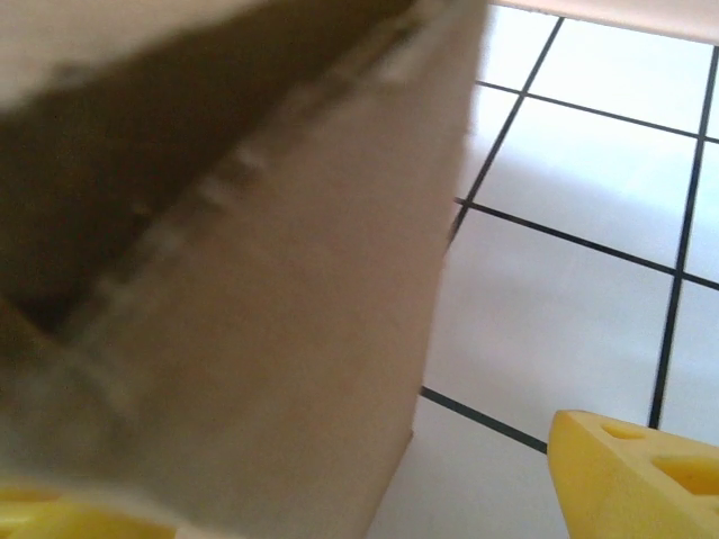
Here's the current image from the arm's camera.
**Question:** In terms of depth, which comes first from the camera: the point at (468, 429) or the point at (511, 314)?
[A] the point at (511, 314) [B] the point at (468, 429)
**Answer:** [B]

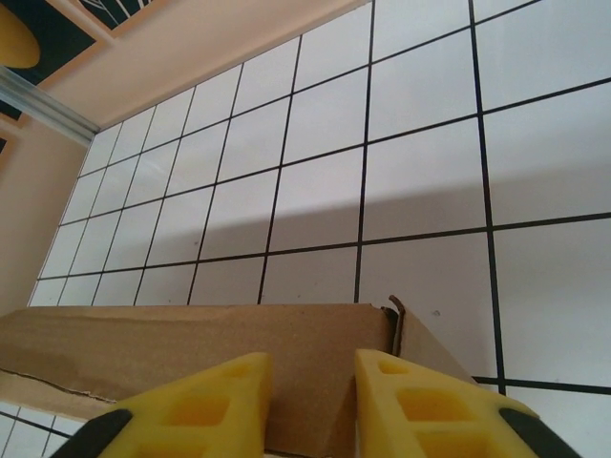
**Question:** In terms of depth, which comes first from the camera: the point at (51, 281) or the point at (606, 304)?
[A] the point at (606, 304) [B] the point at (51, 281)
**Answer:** [A]

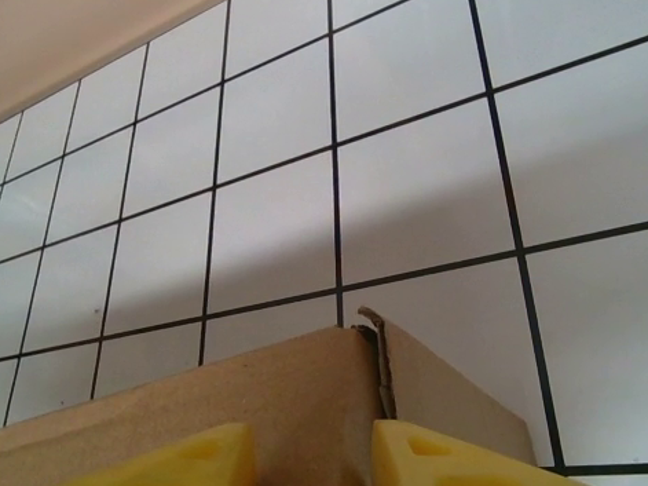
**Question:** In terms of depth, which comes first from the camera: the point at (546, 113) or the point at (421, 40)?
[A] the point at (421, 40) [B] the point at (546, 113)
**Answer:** [B]

